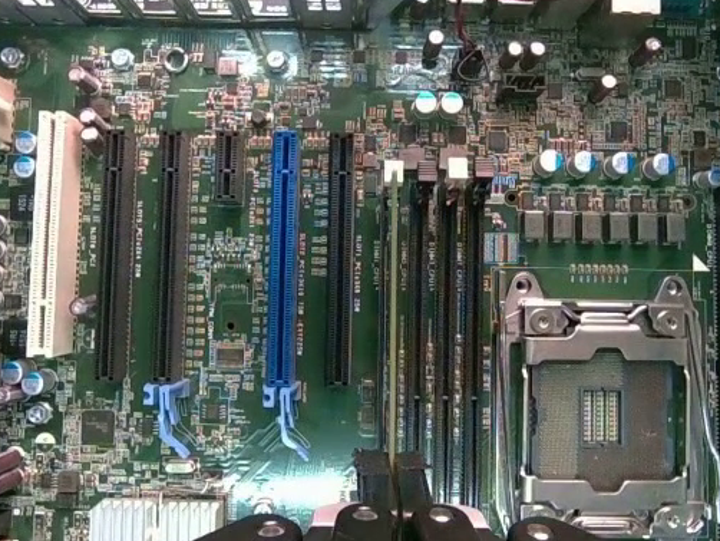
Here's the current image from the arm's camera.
[request] depth of the CPU socket at x=603, y=409
In centimeters, please.
[reply] 20.5
[request] Depth of the motherboard at x=230, y=419 from the viewer, in centimeters?
[reply] 20.7
[request] is the camera less than 25 centimetres away from the spot at x=52, y=182
[reply] yep
[request] I'm checking: the spot at x=253, y=236 further than 30 centimetres from the camera?
[reply] nope
[request] How far is the spot at x=296, y=2 from where the picture was taken, in centimeters?
[reply] 19.2
[request] How far off is the CPU socket at x=603, y=409 from the spot at x=498, y=68, in centimeters?
[reply] 13.2
